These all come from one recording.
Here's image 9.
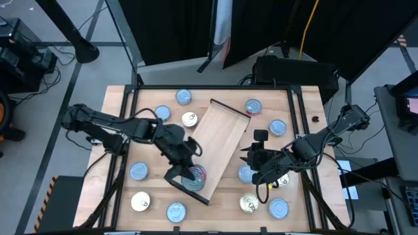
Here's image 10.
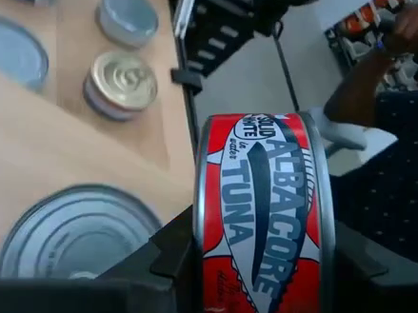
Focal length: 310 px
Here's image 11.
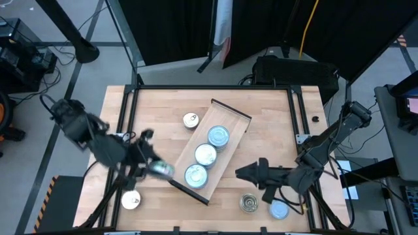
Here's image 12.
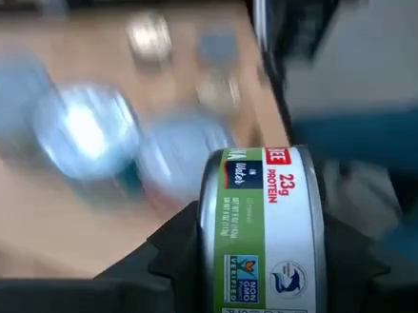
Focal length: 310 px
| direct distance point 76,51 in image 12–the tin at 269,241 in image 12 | 65 cm. |
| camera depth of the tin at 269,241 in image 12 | 8 cm. |
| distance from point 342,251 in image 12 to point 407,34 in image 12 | 246 cm. |
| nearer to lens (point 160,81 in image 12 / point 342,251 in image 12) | Point 342,251 in image 12. |
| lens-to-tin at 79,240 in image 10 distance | 16 cm. |
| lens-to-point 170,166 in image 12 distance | 25 cm. |
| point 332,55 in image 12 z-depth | 185 cm. |
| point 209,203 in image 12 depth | 9 cm. |
